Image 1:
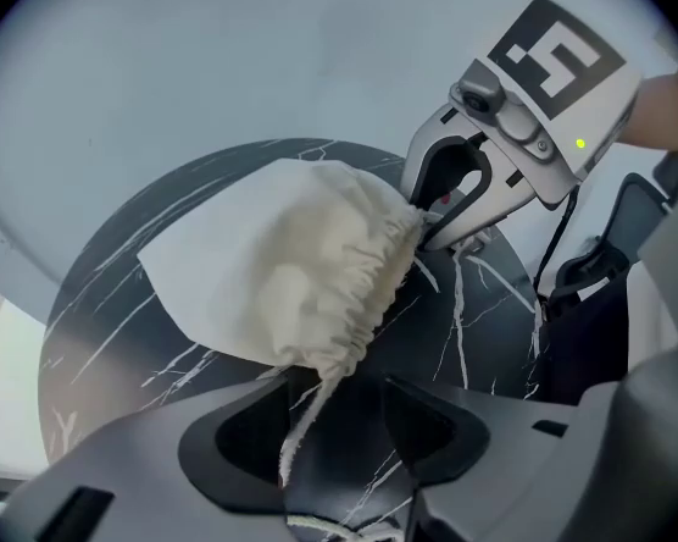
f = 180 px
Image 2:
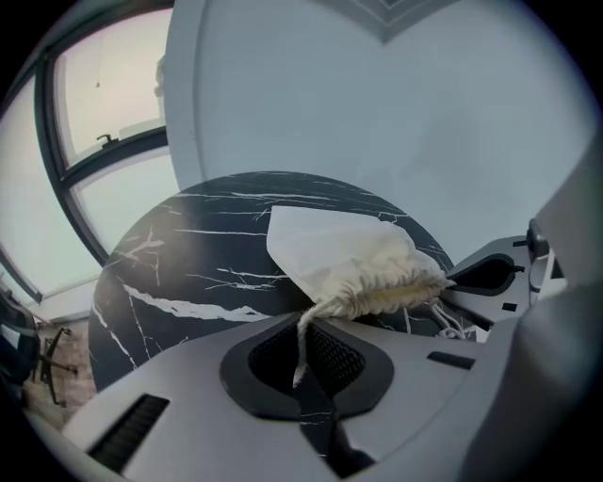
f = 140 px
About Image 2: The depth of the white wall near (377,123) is 63.6 cm.
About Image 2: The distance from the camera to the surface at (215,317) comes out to 13.5 cm.
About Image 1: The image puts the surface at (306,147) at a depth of 37.3 cm.
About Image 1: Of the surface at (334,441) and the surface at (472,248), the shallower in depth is the surface at (334,441).
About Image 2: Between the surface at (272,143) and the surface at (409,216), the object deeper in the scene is the surface at (272,143).
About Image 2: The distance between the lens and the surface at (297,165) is 70.2 cm.
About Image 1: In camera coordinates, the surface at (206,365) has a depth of 10.9 cm.
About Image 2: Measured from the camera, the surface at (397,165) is 63.8 cm away.
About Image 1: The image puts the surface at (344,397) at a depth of 10.3 cm.
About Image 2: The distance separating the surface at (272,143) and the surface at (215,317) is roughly 69.8 cm.
